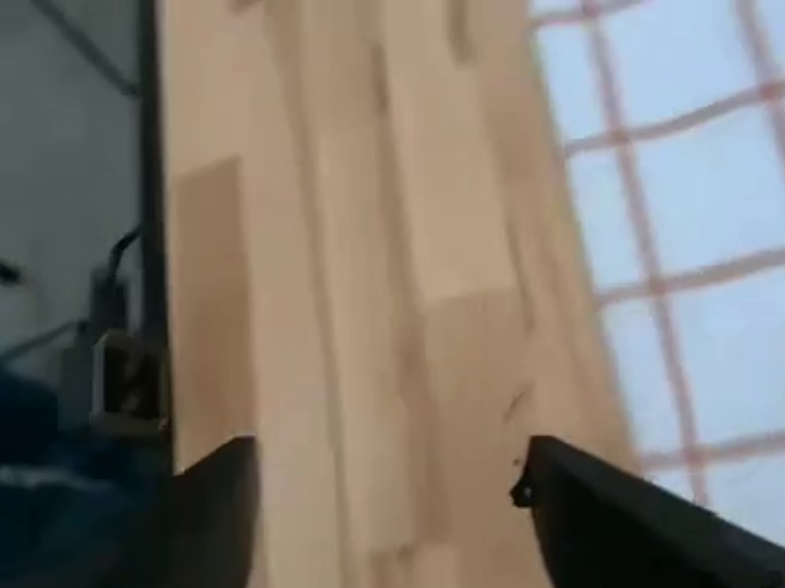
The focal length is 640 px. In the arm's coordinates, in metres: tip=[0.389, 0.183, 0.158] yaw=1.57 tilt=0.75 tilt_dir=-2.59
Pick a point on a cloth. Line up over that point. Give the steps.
Cloth: pixel (768, 117)
Spot straight below the gripper: (550, 502)
Gap right in the picture: about 0.094 m
Gap up in the picture: about 0.143 m
Picture right, in the arm's axes = (cos(yaw), sin(yaw)) = (cos(1.57), sin(1.57)) = (0.001, 1.000)
Picture up, in the arm's axes = (-sin(yaw), cos(yaw)) = (-1.000, 0.001)
Move = gap right * picture right + gap up * picture up = 0.094 * (0.001, 1.000) + 0.143 * (-1.000, 0.001) = (-0.143, 0.094) m
Target = tip + move = (0.389, 0.183) + (-0.143, 0.094) = (0.246, 0.277) m
Length of the move = sqrt((-0.143)^2 + 0.094^2) = 0.171 m
Lined up already (within 0.02 m)? 0.171 >= 0.02, so no
